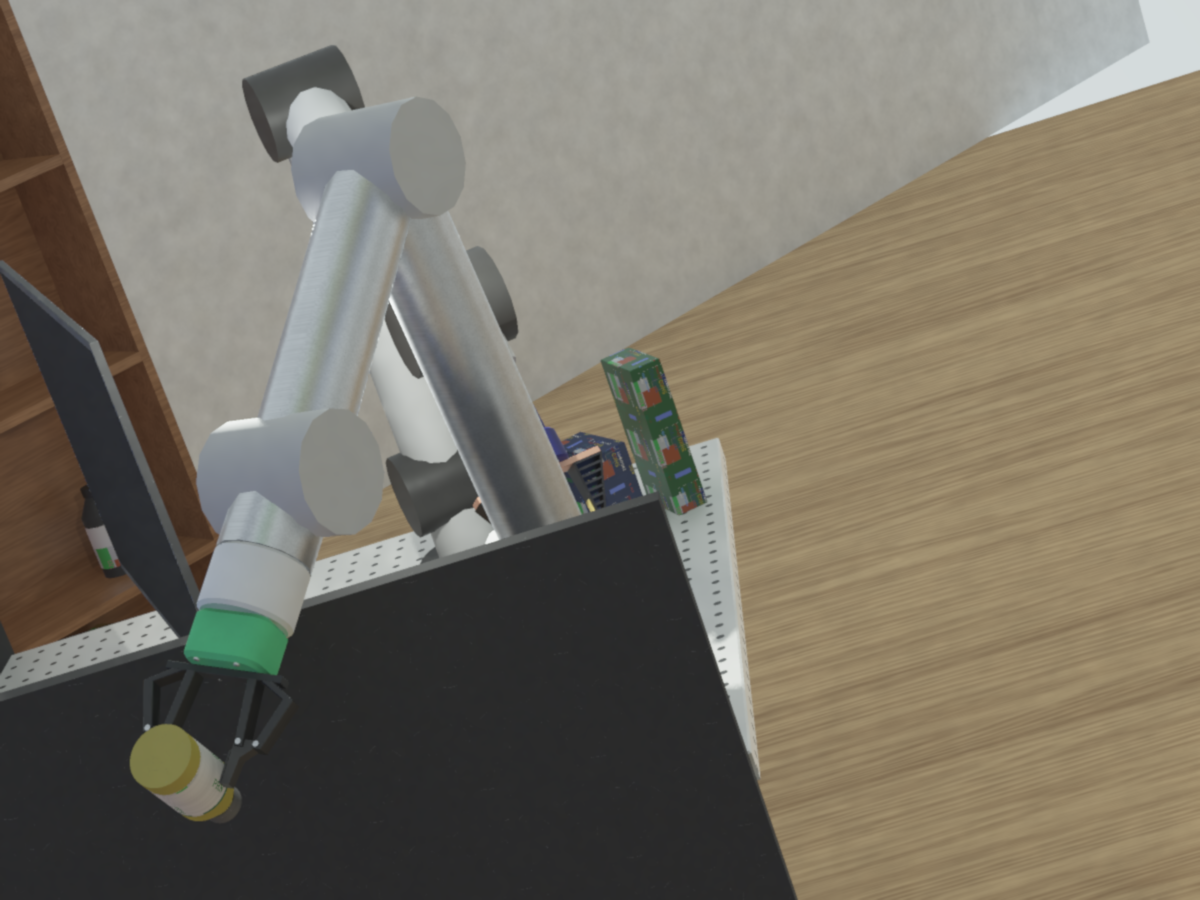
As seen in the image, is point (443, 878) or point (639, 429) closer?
point (443, 878)

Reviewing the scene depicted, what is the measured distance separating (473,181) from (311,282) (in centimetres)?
392.0

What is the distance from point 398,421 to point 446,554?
159mm

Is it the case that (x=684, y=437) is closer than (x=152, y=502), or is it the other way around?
(x=152, y=502)

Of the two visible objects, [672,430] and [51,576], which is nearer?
[672,430]

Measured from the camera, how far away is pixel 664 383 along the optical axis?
9.268 ft

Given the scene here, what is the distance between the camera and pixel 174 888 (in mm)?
2127

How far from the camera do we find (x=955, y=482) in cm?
472.9

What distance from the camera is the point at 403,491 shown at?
2.825 metres

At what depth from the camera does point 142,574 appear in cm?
279.4

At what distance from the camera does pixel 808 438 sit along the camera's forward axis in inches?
205.22

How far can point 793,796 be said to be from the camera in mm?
3779

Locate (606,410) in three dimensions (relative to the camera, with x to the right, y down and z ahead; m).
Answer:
(0.014, -0.087, 5.827)

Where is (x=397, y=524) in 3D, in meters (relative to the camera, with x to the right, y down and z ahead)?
(-0.427, 0.157, 5.551)

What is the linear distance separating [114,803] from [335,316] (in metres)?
0.432

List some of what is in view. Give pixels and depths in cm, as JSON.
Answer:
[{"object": "bottle", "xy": [183, 774], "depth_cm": 186.1}]

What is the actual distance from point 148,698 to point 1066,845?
1.755m

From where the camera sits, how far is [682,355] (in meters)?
6.035
